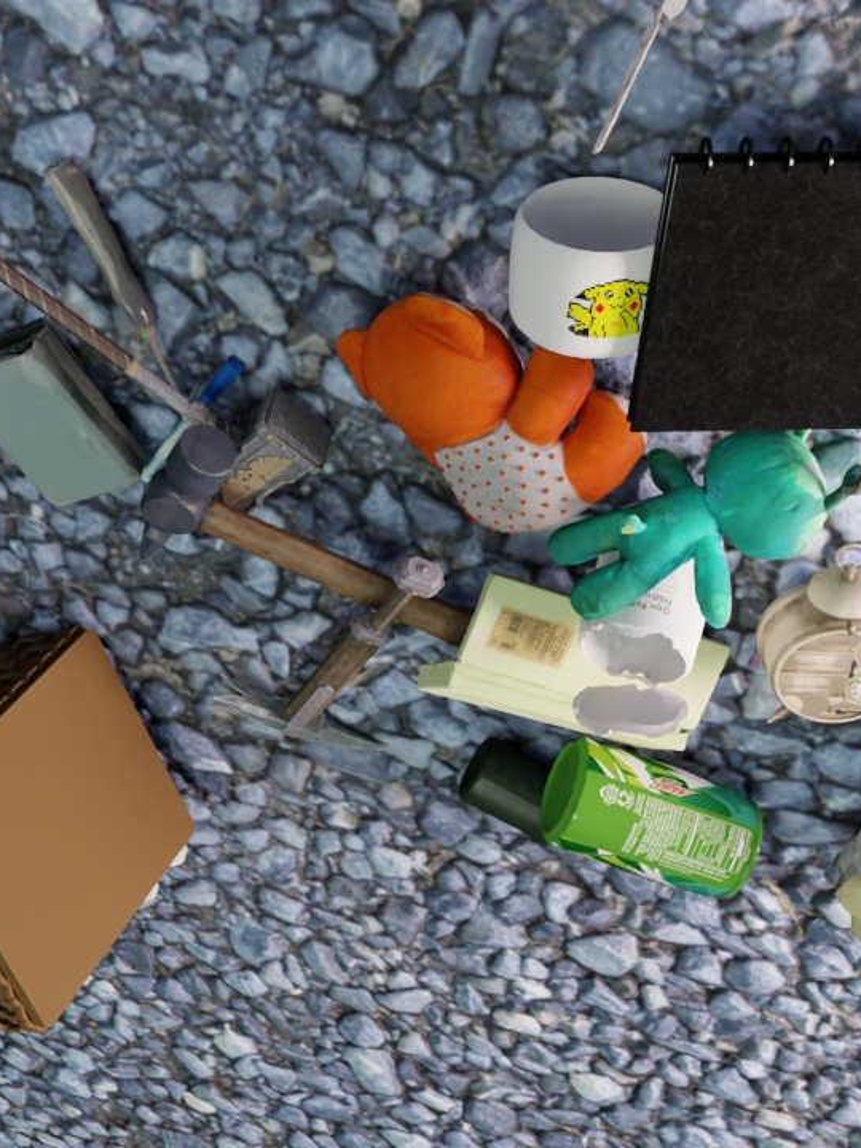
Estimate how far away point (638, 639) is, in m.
0.887
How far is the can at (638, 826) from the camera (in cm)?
107.0
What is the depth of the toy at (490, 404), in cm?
89.4
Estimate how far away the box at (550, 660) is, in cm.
100.5
